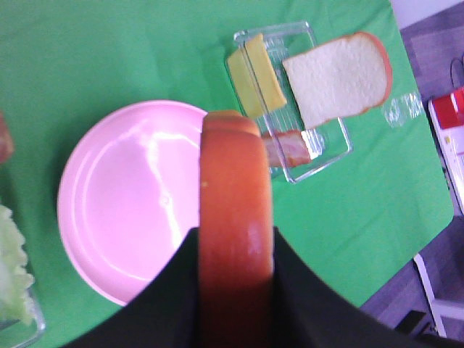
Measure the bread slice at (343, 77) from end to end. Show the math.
True size ≈ 12.7 cm
Endpoints: (294, 95), (388, 61)
Apparent size = √((388 - 294)² + (95 - 61)²) = 100 px
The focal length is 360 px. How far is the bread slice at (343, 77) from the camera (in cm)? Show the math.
Depth = focal length · true size / apparent size = 360 · 12.7 / 100 = 45.7 cm
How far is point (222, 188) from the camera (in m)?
0.086
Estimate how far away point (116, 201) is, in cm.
34.3
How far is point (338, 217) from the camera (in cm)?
53.6
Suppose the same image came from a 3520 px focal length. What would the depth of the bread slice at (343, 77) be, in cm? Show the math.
Depth = focal length · true size / apparent size = 3520 · 12.7 / 100 = 447.0 cm
